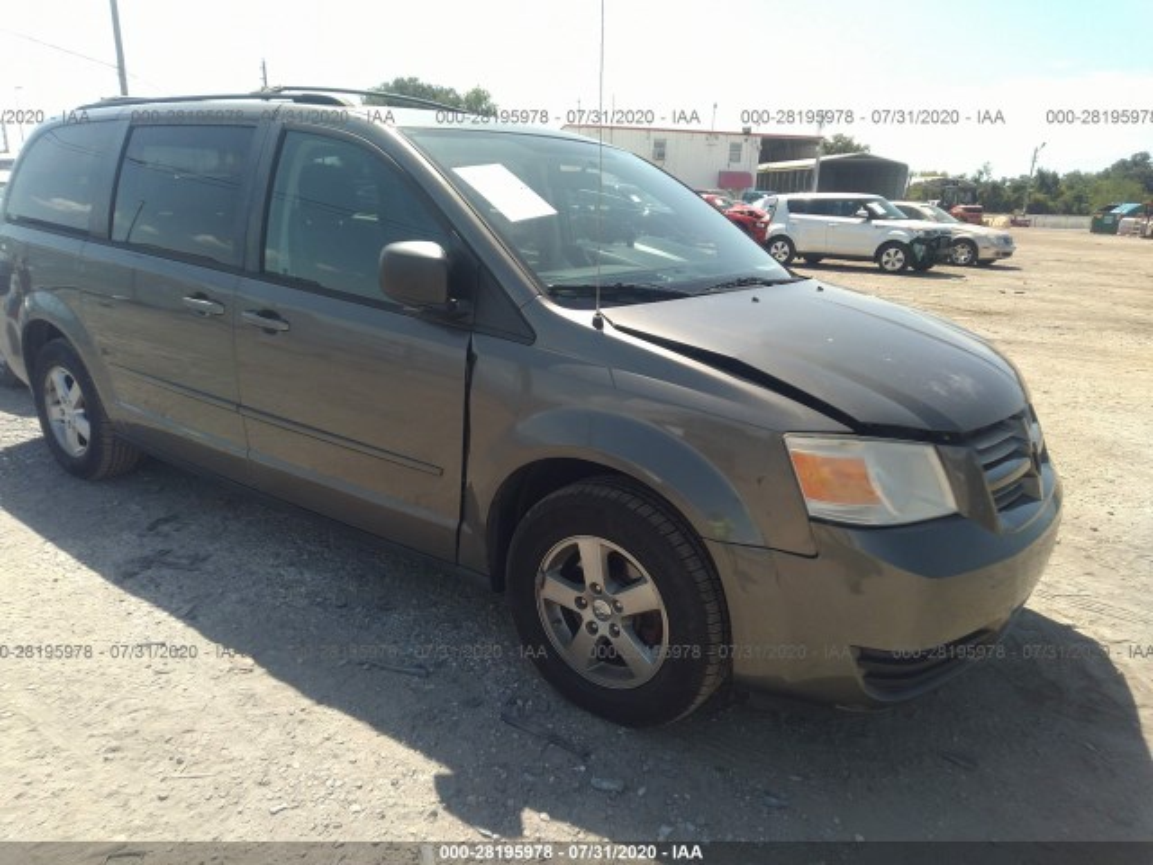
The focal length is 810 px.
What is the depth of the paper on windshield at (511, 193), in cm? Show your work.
Edge pixels: (452, 170), (556, 214)
Actual size: about 40.0 cm
Size in pixels = sqrt((556 - 452)^2 + (214 - 170)^2) = 113 px
Depth = focal length * actual size / size in pixels = 810 * 40.0 / 113 = 286.7 cm
